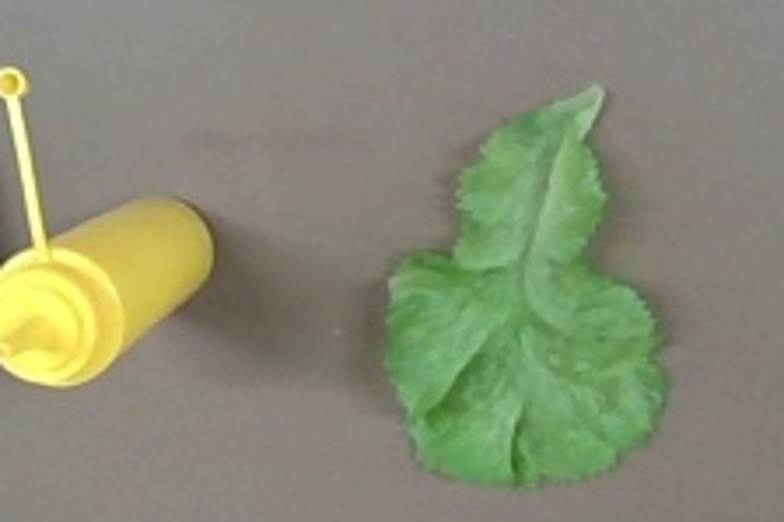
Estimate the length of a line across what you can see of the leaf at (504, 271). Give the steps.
Physical size ≈ 14.4 cm
Opposite edges: (476, 154), (555, 481)
Size in the image = √((555 − 476)² + (481 − 154)²) = 336 px
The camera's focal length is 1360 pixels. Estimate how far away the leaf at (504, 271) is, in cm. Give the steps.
Depth = focal length × physical size ÷ size in the image = 1360 × 14.4 ÷ 336 = 58.3 cm
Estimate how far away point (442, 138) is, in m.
0.56
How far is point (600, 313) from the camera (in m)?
0.55
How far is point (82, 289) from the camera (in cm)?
43.8
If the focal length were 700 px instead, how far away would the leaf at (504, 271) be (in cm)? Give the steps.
Depth = focal length × physical size ÷ size in the image = 700 × 14.4 ÷ 336 = 30.0 cm
